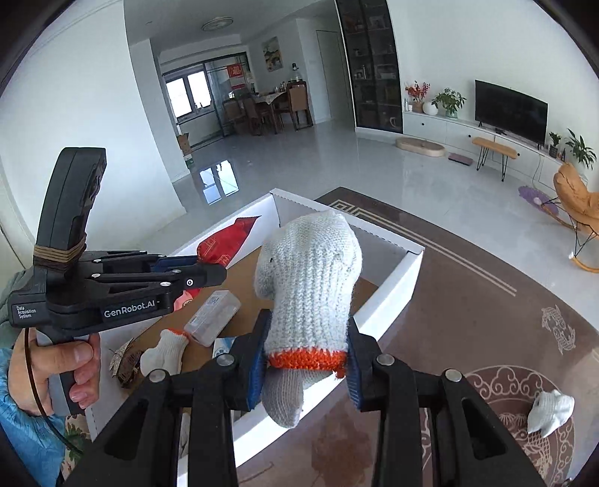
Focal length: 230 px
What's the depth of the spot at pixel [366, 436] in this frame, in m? 0.193m
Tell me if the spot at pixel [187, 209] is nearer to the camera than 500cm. Yes
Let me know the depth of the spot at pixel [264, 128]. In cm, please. 388.7cm
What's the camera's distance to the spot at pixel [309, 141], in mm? 2938mm
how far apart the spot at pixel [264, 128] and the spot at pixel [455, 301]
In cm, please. 450.5cm
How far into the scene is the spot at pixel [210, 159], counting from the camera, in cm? 325.0cm
